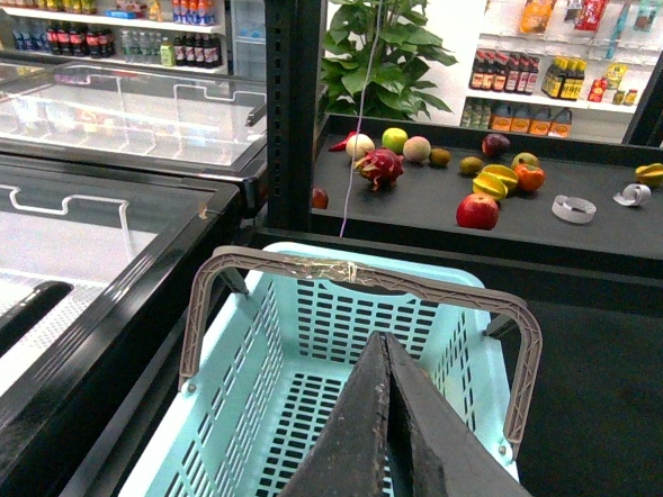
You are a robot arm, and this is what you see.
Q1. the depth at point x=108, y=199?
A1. Approx. 82.4 cm

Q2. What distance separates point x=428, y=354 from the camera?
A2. Approx. 63.0 cm

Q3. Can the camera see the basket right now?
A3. Yes

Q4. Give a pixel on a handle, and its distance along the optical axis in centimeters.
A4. x=357, y=273, 35.4 cm

